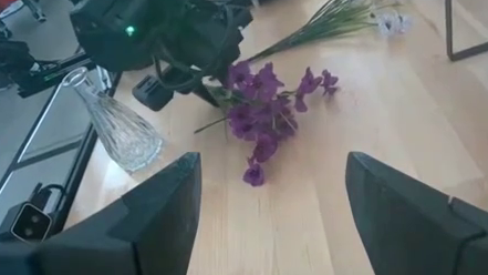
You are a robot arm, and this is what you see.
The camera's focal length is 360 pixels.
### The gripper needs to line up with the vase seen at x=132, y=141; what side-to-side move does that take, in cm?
left: 16.2

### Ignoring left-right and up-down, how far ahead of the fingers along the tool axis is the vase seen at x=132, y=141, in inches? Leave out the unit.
12.9

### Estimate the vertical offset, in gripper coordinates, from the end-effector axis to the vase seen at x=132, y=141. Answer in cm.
down: 14.9

